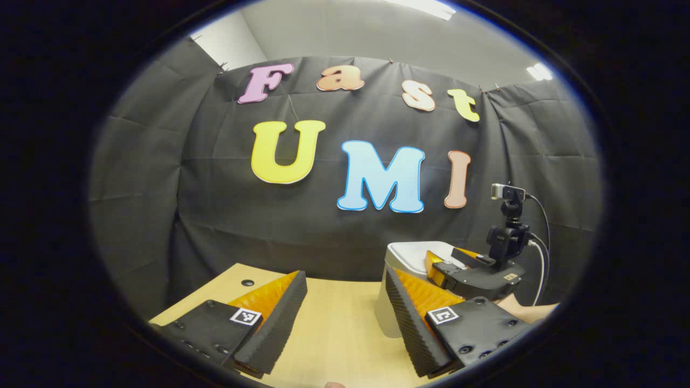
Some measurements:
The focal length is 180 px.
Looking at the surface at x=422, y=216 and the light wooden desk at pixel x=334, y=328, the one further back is the surface at x=422, y=216.
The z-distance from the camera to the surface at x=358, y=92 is 73.3 centimetres.
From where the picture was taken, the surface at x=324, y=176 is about 74.5 centimetres away.
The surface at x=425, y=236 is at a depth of 75.9 centimetres.
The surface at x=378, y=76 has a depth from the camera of 73.2 centimetres.
